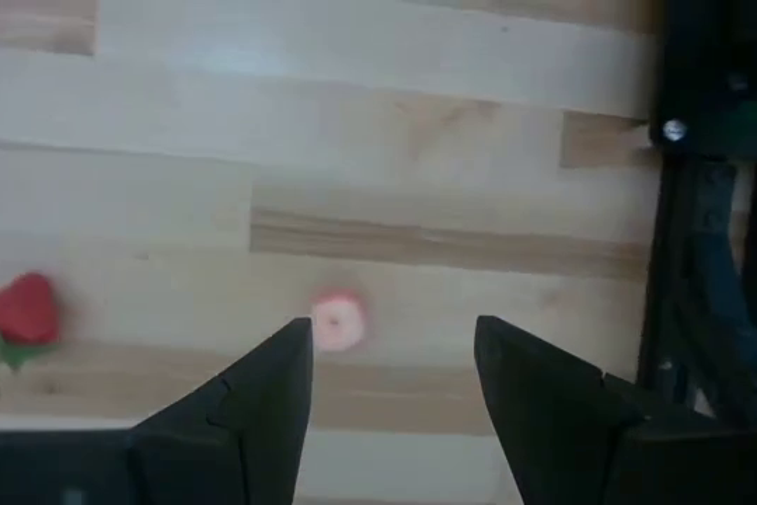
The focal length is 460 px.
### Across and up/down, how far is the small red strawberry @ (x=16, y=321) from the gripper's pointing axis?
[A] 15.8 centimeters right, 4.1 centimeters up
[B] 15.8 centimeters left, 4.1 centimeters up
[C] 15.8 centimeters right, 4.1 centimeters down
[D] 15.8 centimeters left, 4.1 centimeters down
[D]

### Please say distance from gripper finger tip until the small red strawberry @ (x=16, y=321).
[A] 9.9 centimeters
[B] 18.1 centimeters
[B]

